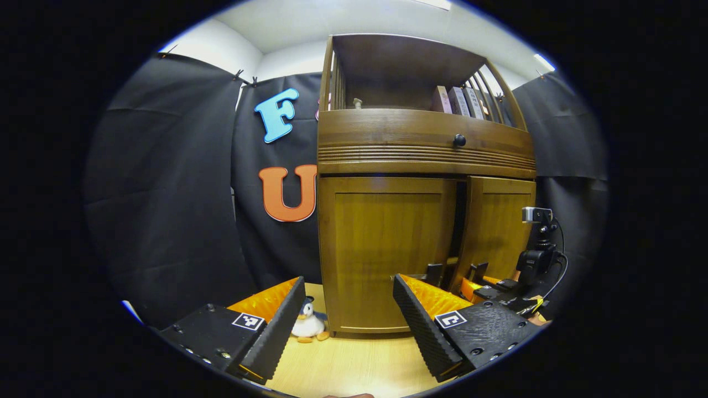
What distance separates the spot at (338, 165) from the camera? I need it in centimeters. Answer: 30.0 cm
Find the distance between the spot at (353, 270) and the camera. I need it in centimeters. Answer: 34.0 cm
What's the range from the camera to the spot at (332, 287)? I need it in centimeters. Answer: 35.1 cm
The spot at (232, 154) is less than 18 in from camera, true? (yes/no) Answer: No
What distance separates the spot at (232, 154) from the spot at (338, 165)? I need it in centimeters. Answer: 72.1 cm
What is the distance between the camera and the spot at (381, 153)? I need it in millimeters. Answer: 296 mm
